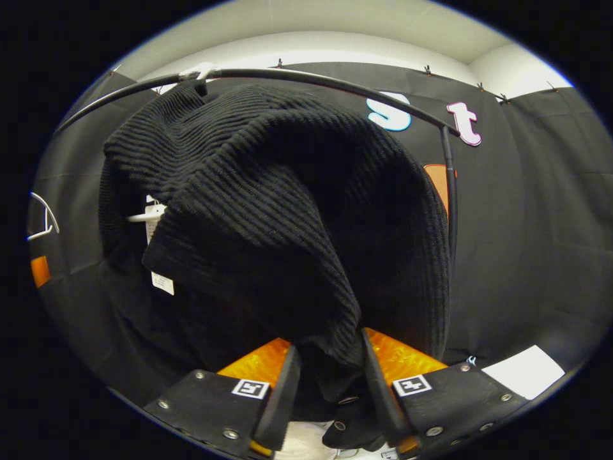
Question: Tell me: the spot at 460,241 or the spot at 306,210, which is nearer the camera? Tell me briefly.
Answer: The spot at 306,210.

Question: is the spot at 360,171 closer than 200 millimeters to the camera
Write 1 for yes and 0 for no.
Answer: 1

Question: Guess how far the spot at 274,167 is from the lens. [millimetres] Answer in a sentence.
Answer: That's 87 millimeters.

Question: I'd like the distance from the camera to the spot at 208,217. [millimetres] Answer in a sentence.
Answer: That's 75 millimeters.

